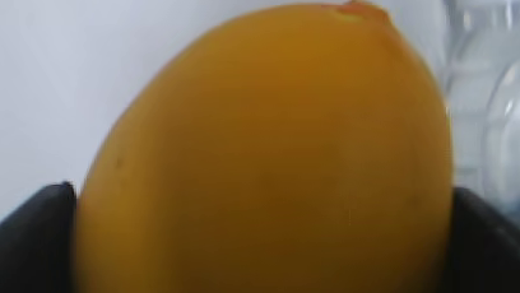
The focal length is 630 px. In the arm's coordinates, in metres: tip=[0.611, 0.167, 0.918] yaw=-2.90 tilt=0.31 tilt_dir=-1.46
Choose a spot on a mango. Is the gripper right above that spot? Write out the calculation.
Mango: at (265, 201)
Spot straight below the gripper: (251, 229)
Offset right in the image ≈ -0.001 m
Offset up in the image ≈ 0.015 m
Image right, in the arm's axes = (cos(yaw), sin(yaw)) = (cos(-2.90), sin(-2.90)) = (-0.971, -0.239)
Image up, in the arm's axes = (-sin(yaw), cos(yaw)) = (0.239, -0.971)
Move = offset right × image right + offset up × image up = -0.001 × (-0.971, -0.239) + 0.015 × (0.239, -0.971) = (0.005, -0.014) m
Goal = tip + move = (0.611, 0.167) + (0.005, -0.014) = (0.616, 0.153) m
Distance to move = √(0.005² + (-0.014)²) = 0.015 m
Lined up (within 0.02 m)? 0.015 < 0.02, so yes
